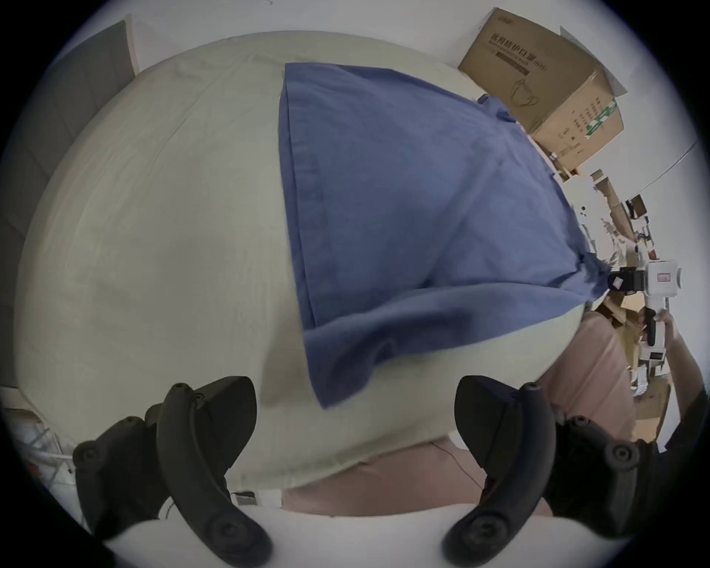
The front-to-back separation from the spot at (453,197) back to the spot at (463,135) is 55 mm.
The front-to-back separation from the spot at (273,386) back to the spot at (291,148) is 41 mm.
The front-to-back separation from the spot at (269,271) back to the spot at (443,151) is 78 mm.
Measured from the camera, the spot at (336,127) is 171 mm away.
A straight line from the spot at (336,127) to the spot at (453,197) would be 136 mm long.
